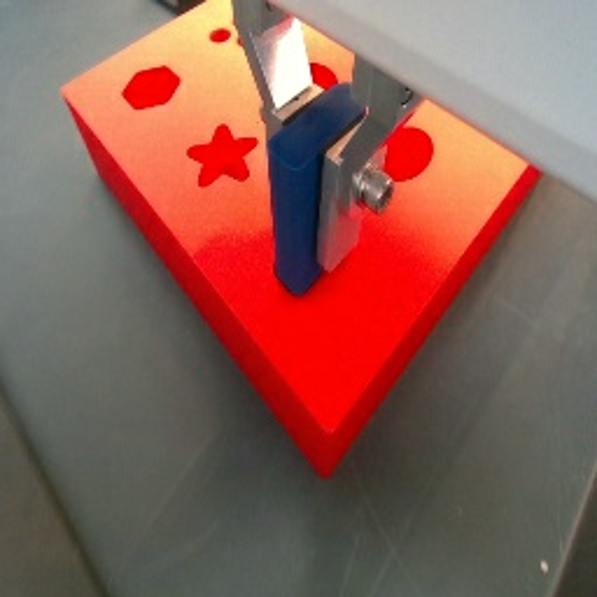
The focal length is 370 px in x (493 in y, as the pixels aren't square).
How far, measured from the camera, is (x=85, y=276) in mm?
222

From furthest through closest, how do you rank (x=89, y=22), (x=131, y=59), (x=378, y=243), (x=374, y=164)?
(x=89, y=22), (x=131, y=59), (x=378, y=243), (x=374, y=164)

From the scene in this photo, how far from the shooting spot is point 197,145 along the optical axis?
19.4 centimetres

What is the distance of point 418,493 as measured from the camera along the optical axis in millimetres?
163

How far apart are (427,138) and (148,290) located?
0.556ft

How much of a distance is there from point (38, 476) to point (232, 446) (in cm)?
8.7

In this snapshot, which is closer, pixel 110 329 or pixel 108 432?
pixel 108 432

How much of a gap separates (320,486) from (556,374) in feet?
0.424

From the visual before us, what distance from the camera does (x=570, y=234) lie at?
0.739 feet

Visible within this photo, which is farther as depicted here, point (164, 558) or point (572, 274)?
point (572, 274)

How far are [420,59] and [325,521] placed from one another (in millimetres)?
141

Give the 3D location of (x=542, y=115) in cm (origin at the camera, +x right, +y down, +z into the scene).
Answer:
(4.0, -2.2, 5.7)

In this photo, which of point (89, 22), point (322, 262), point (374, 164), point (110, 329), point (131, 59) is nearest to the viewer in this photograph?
point (374, 164)

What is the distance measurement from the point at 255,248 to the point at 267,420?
0.211 ft

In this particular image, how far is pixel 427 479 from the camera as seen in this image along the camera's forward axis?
0.166 metres

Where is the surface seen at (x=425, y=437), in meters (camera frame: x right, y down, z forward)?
(0.064, 0.049, 0.174)

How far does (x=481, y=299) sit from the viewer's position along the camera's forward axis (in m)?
0.206

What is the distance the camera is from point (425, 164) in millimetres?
184

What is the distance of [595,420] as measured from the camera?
0.175m

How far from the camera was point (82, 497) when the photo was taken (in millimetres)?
167

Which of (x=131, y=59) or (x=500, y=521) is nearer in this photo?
(x=500, y=521)

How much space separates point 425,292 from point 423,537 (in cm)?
7.9

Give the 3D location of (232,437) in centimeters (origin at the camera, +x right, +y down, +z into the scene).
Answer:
(-2.9, 5.0, 17.7)
